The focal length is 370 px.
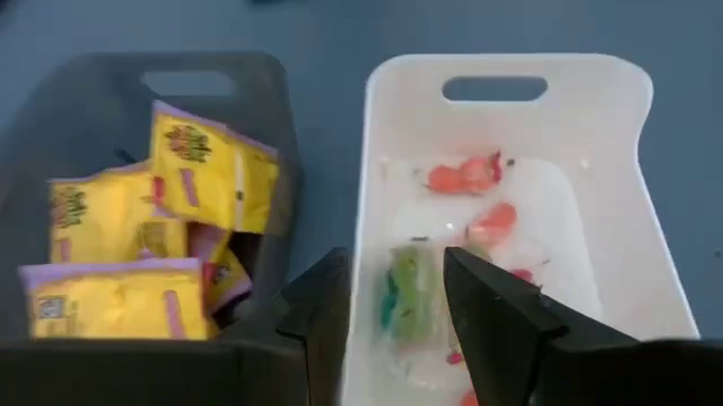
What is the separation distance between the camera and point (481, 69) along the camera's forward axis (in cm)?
18.6

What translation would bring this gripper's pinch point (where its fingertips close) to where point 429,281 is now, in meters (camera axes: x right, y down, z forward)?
(0.025, 0.021, 0.088)

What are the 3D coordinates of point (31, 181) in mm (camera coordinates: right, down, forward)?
(-174, -14, 189)

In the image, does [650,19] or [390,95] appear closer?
[390,95]

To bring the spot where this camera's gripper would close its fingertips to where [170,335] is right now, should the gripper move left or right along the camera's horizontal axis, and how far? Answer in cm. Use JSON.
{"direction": "left", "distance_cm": 9.5}

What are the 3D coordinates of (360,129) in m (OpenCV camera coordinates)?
(-0.003, -0.057, 0.266)

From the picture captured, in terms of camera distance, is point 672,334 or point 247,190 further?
point 247,190

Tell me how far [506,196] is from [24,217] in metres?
0.263

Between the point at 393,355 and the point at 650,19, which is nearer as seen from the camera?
the point at 393,355

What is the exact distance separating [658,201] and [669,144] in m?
0.049

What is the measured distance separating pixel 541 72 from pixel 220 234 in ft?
0.607

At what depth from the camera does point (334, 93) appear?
0.284 meters

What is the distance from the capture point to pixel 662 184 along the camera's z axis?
0.230 m

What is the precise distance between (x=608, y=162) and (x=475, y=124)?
73mm

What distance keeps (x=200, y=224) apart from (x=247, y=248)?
0.037m

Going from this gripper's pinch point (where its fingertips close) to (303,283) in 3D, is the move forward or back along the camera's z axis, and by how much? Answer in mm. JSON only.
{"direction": "back", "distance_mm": 30}

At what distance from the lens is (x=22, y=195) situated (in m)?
0.185

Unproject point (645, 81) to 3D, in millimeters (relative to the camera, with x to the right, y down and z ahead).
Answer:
(131, -58, 168)

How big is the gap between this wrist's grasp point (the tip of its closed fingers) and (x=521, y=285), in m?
0.040

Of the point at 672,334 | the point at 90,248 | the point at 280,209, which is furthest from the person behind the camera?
the point at 280,209

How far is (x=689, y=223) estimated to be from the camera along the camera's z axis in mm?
216

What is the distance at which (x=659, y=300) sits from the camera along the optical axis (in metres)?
0.150

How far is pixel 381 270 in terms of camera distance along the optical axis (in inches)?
8.05

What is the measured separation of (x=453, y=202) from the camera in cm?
22.3

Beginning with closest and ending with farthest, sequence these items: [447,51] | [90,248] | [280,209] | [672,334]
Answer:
1. [672,334]
2. [90,248]
3. [280,209]
4. [447,51]

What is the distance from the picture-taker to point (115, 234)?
0.180m

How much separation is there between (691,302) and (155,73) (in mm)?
322
